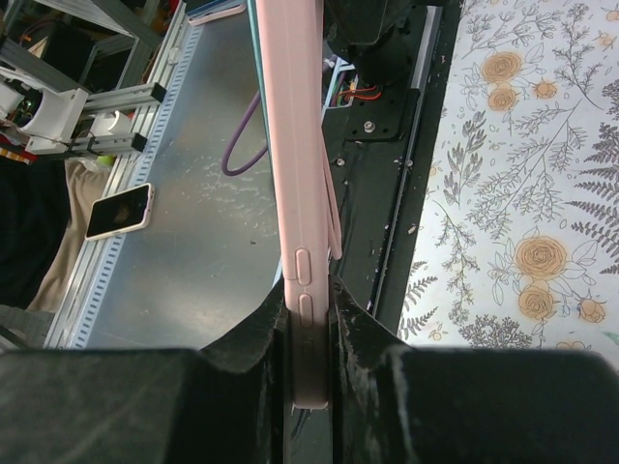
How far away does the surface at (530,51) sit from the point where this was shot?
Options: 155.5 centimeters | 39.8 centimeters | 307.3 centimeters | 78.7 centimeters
39.8 centimeters
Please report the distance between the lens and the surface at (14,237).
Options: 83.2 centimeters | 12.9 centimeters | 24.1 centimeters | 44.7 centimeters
83.2 centimeters
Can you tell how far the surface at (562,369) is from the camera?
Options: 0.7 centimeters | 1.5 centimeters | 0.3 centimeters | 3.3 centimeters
3.3 centimeters
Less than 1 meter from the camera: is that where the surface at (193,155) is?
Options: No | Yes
Yes
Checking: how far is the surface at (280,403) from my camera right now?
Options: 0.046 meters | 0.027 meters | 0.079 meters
0.079 meters
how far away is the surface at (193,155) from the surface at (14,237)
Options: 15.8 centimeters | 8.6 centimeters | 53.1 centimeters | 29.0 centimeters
53.1 centimeters
